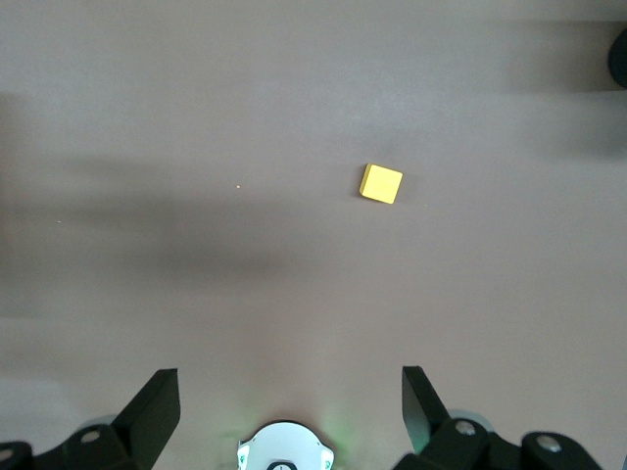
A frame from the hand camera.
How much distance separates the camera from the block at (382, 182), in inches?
22.7
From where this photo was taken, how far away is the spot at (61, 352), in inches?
27.8
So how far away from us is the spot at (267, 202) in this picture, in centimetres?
63.4
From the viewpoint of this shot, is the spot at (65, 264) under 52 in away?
yes
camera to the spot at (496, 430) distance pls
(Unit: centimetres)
73.3
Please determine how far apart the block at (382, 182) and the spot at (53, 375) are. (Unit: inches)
28.0
